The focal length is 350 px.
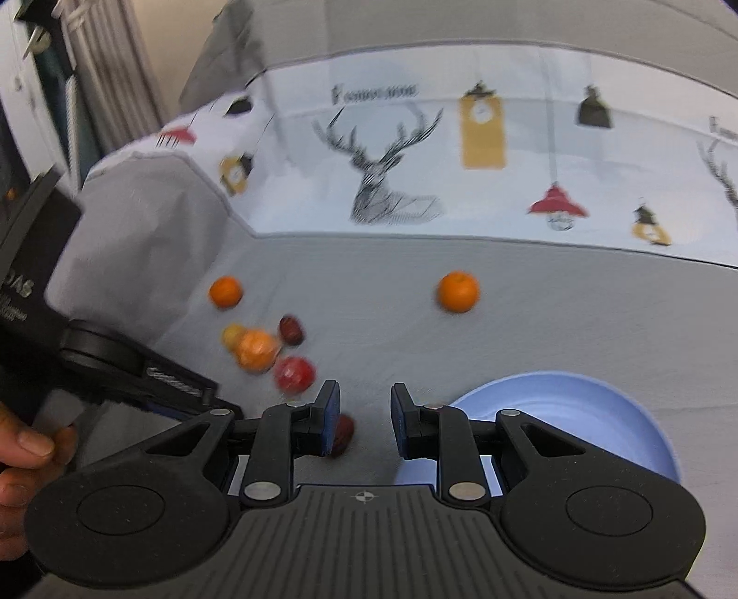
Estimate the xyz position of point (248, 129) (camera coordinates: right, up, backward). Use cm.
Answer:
(-18.7, 26.8, -47.5)

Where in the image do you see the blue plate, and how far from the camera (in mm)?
[601,402], 202 mm

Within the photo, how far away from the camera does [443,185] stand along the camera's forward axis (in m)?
0.448

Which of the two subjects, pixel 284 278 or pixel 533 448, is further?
pixel 284 278

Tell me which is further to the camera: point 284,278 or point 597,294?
point 284,278

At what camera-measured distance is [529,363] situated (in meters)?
0.262

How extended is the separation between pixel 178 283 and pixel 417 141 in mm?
372

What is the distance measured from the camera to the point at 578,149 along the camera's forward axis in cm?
38.3

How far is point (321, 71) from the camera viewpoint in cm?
45.3

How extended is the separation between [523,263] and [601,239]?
0.122 m

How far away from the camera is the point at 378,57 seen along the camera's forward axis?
0.427 meters

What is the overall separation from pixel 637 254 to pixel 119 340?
18.94 inches

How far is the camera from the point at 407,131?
462mm

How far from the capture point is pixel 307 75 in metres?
0.459

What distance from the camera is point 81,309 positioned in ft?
0.818

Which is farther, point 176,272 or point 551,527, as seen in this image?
point 176,272

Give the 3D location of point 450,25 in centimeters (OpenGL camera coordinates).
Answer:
(11.8, 39.8, -37.7)

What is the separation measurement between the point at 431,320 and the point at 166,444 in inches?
10.62
